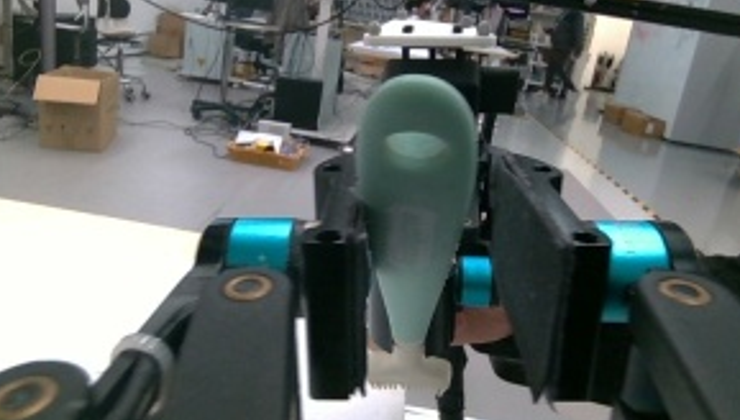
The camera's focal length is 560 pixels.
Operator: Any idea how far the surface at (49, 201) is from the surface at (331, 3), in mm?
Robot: 2169 millimetres
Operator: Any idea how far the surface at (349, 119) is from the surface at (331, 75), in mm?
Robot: 439 millimetres
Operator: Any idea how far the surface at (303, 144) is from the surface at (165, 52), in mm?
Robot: 2176 millimetres
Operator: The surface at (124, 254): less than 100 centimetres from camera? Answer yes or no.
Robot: Yes
